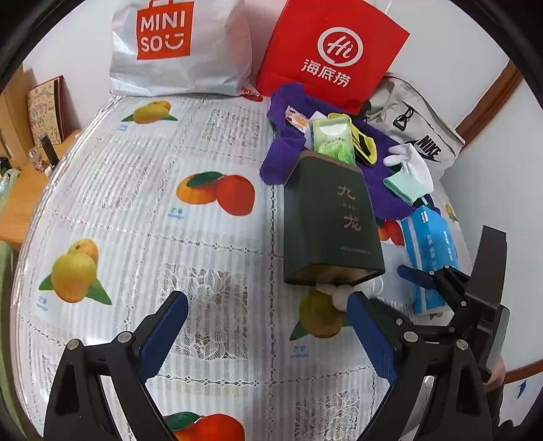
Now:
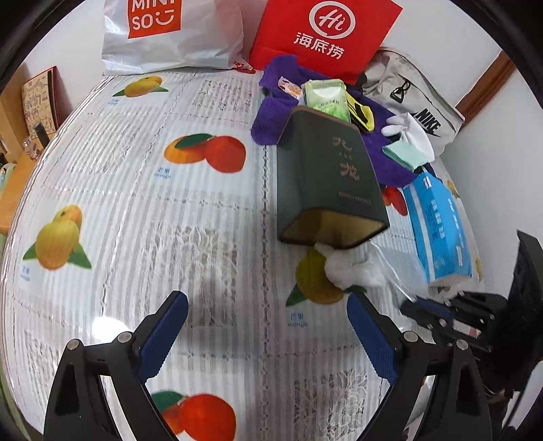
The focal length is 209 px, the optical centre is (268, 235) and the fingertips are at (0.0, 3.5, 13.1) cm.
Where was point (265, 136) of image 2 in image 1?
[273, 177]
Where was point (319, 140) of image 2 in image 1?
[325, 190]
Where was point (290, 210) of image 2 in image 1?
[296, 259]
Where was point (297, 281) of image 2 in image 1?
[300, 317]
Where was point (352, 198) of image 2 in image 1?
[353, 251]
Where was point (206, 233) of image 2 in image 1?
[220, 275]
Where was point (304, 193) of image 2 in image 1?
[310, 246]
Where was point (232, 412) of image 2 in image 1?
[242, 428]
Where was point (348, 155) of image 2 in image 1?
[351, 205]
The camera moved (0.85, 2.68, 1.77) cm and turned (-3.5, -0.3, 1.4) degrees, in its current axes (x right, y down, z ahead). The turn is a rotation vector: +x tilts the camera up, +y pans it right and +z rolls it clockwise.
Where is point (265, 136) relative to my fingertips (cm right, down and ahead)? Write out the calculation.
Same point in image 1: (273, 177)
Lens distortion: too large to triangulate
Estimated depth ≈ 20.8 cm
Right of the camera ≈ -0.3 cm
Down from the camera ≈ -10.7 cm
Offset = (right, down, depth) - fingertips = (-0.3, -10.7, 20.8) - (0.0, 3.5, 13.1) = (-0.3, -14.2, 7.7) cm
Between the fingers? no
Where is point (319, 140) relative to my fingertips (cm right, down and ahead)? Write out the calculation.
Same point in image 1: (325, 190)
Lens distortion: too large to triangulate
Estimated depth ≈ 15.2 cm
Right of the camera ≈ 4.1 cm
Down from the camera ≈ -7.6 cm
Offset = (right, down, depth) - fingertips = (4.1, -7.6, 15.2) - (0.0, 3.5, 13.1) = (4.1, -11.1, 2.1) cm
Between the fingers? no
